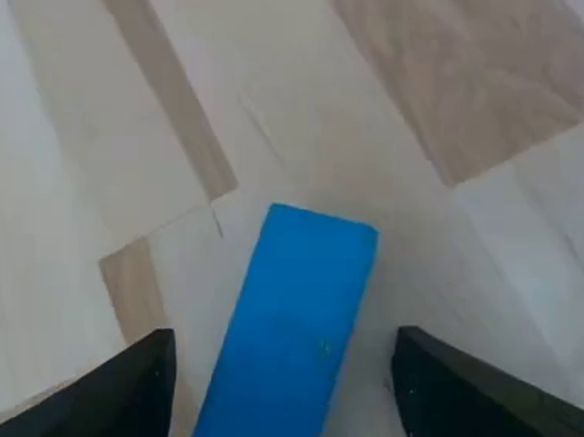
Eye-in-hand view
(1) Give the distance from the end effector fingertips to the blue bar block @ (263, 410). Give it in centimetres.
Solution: 1.9 cm
